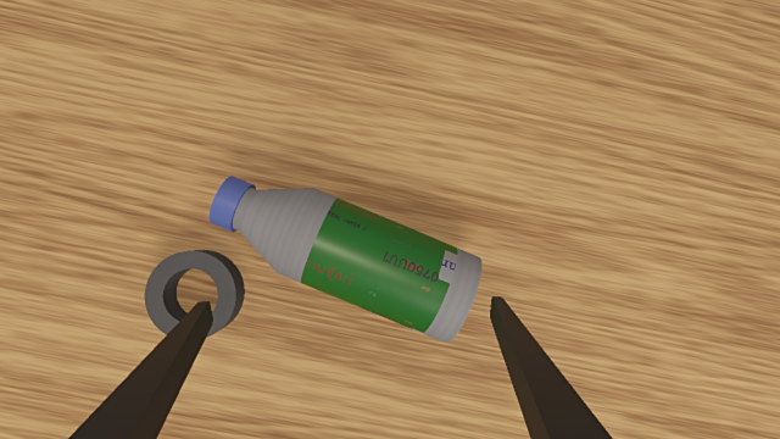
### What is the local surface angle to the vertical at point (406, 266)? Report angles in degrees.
76

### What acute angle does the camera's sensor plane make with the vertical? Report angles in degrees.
87

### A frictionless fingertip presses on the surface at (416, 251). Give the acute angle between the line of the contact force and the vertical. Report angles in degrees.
36

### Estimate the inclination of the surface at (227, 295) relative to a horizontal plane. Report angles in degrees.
0

